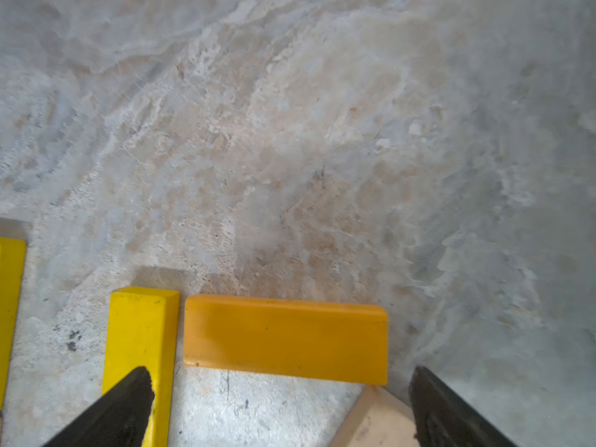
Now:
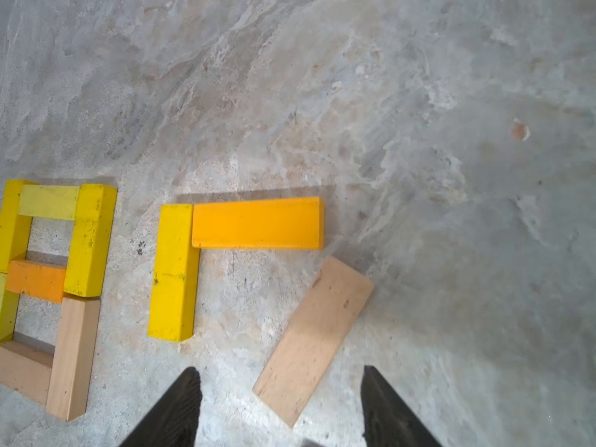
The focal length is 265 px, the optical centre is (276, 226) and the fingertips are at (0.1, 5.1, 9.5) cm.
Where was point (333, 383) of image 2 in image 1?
out of view
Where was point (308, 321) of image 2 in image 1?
out of view
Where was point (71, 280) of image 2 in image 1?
out of view
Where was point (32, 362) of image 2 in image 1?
out of view
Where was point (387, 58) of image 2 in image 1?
[452, 120]
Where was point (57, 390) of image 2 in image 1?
out of view
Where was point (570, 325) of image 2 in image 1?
out of view
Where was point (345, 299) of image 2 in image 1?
out of view
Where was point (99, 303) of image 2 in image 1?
out of view
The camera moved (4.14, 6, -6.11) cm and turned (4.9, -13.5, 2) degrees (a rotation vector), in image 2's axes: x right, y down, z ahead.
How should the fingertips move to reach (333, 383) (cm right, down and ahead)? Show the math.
Match in image 1: out of view, so can't triangulate
Depth by eye ≈ 15.9 cm
Right of the camera ≈ 3.5 cm
Down from the camera ≈ 8.8 cm
Offset = (right, down, depth) − fingertips = (3.5, 8.8, 15.9) − (0.1, 5.1, 9.5) = (3.4, 3.7, 6.4) cm
Between the fingers? no
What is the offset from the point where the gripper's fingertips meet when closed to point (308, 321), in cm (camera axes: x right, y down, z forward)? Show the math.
Match in image 1: out of view, so can't triangulate
Depth by eye ≈ 15.3 cm
Right of the camera ≈ 1.8 cm
Down from the camera ≈ 5.1 cm
Offset = (right, down, depth) − fingertips = (1.8, 5.1, 15.3) − (0.1, 5.1, 9.5) = (1.7, 0.0, 5.8) cm
Between the fingers? no
